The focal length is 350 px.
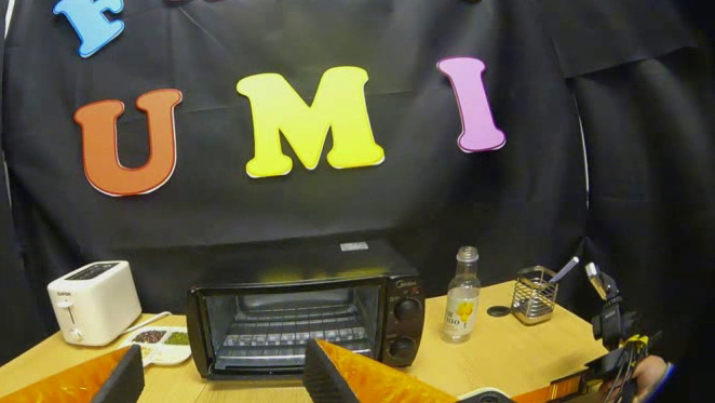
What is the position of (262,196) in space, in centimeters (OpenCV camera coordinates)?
(-22.2, -1.5, 79.5)

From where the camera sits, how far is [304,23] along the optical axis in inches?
31.76

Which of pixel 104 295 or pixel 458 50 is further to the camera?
pixel 458 50

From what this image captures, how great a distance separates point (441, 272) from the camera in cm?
85.9

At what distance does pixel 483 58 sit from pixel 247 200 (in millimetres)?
775

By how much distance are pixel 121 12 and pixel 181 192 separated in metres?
0.64

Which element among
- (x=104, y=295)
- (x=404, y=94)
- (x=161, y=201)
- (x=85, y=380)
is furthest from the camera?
(x=404, y=94)

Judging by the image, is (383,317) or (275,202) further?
(275,202)

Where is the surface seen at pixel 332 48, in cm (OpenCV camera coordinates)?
(-3.6, -44.7, 82.4)

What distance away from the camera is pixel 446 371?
46.6 centimetres

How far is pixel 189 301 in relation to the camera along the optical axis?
0.41 metres

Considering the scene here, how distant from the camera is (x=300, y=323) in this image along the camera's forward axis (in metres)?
0.56

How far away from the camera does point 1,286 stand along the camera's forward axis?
49.7 centimetres

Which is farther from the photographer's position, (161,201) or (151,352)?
(161,201)

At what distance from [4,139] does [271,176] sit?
787 millimetres

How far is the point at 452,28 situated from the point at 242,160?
0.72 meters

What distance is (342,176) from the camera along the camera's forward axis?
82.4 cm

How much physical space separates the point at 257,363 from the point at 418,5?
1030mm

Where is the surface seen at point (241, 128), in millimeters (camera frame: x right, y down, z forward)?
(-271, -204, 780)

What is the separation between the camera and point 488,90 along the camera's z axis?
860mm

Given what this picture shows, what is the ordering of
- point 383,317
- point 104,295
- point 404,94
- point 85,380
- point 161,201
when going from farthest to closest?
point 404,94 → point 161,201 → point 104,295 → point 383,317 → point 85,380

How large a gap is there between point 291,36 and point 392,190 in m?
0.51

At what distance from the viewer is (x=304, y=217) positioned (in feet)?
2.66
